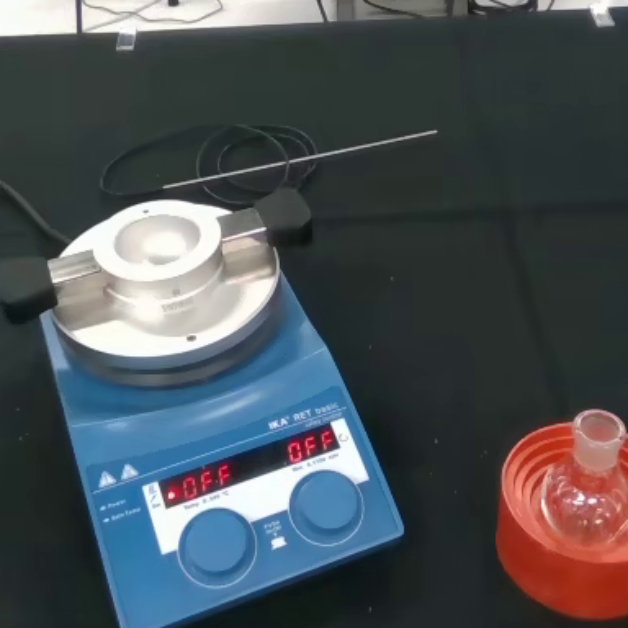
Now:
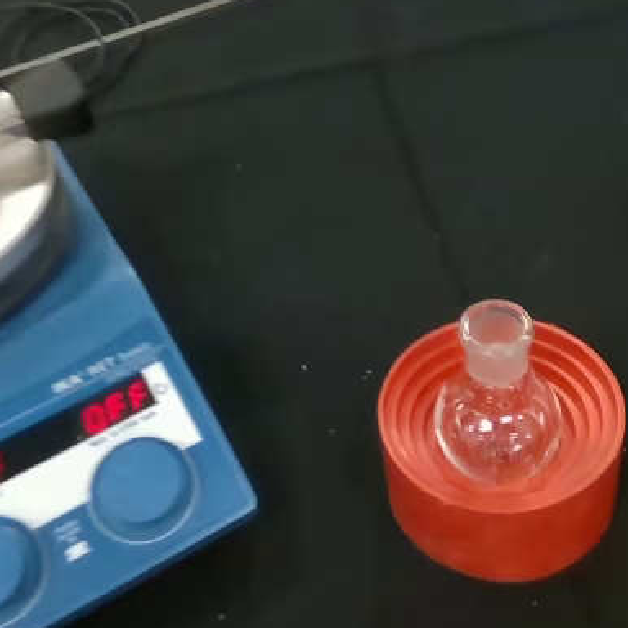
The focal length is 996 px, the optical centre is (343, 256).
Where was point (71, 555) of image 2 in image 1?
[274, 544]
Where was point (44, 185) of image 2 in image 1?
[273, 279]
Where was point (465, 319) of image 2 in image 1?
[578, 419]
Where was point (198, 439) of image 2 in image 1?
[367, 478]
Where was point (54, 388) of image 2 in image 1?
[269, 425]
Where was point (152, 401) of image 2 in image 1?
[337, 446]
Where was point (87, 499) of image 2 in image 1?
[287, 507]
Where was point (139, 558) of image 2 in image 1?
[321, 555]
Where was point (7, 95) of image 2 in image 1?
[254, 210]
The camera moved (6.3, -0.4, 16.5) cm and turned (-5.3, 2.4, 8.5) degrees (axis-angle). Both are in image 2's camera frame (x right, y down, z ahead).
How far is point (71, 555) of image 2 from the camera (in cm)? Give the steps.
Match in image 1: (274, 544)
Lens distortion: small
Without the rotation = (274, 544) rotated by (5.3, -2.4, -8.5) degrees = (270, 457)
Disparity in x = 270 - 71 = 199 px
Pixels from centre = 270 - 343 = -73 px
Depth = (focal length · move right - pixels from centre · move ahead) / disparity = (996 · 6.3 - (-73) · 16.5) / 199 = (6274.8 - (-1204.5)) / 199 = 7479.3 / 199 = 37.6 cm
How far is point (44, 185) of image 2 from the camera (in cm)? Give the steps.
Match in image 1: (273, 279)
Lens distortion: small
Without the rotation = (273, 279) rotated by (5.3, -2.4, -8.5) degrees = (228, 200)
Disparity in x = 228 - 44 = 184 px
Pixels from centre = 228 - 343 = -115 px
Depth = (focal length · move right - pixels from centre · move ahead) / disparity = (996 · 6.3 - (-115) · 16.5) / 184 = (6274.8 - (-1897.5)) / 184 = 8172.3 / 184 = 44.4 cm
